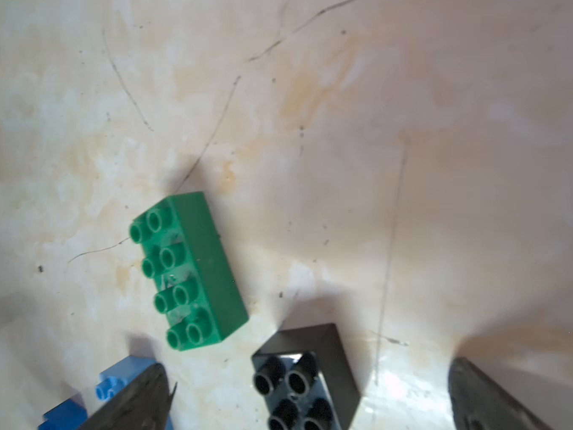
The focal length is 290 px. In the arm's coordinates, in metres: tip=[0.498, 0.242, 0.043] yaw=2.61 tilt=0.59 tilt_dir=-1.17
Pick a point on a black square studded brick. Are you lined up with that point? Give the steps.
Black square studded brick: at (307, 392)
Going straight down, the gripper lands at: (316, 370)
Gap right in the image ≈ -0.001 m
Gap up in the image ≈ -0.006 m
Image right, in the arm's axes = (cos(yaw), sin(yaw)) = (cos(2.61), sin(2.61)) = (-0.862, 0.507)
Image up, in the arm's axes = (-sin(yaw), cos(yaw)) = (-0.507, -0.862)
Move = gap right · image right + gap up · image up = -0.001 · (-0.862, 0.507) + (-0.006) · (-0.507, -0.862) = (0.004, 0.005) m
New position = tip + move = (0.498, 0.242) + (0.004, 0.005) = (0.502, 0.247) m
Distance to move = √(0.004² + 0.005²) = 0.006 m
Lined up (within 0.02 m)? 0.006 < 0.02, so yes
